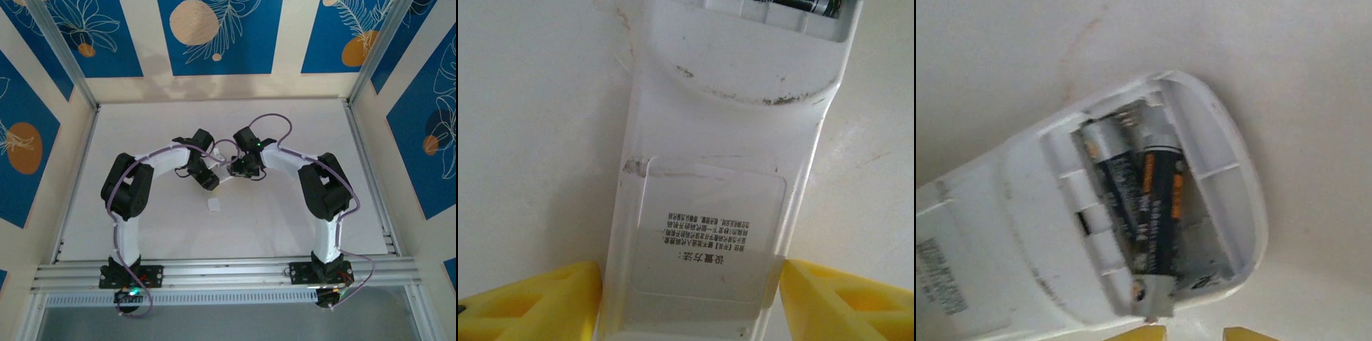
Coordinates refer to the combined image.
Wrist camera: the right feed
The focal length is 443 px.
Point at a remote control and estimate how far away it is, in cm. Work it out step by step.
Location: (978, 257)
Opposite edges: (1015, 136), (1095, 329)
Apparent span = √((1095 - 1015)² + (329 - 136)²) = 209 px
True span ≈ 5.3 cm
Distance from the camera = focal length · true span / apparent span = 443 · 5.3 / 209 = 11.2 cm
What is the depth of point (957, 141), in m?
0.140
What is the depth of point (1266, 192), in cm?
10.9
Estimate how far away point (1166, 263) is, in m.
0.106
